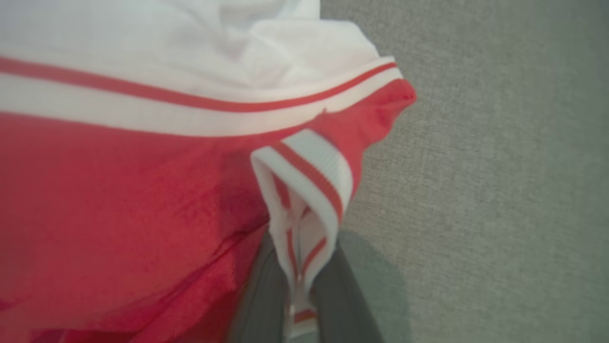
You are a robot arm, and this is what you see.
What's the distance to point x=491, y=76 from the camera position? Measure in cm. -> That's 12.9 cm.
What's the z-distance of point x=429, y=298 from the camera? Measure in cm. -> Close to 10.6 cm.
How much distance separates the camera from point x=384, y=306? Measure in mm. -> Roughly 105 mm.
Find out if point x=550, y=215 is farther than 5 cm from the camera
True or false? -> true
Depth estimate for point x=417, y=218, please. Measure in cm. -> Maybe 11.2 cm.
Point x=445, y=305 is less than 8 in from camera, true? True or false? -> true
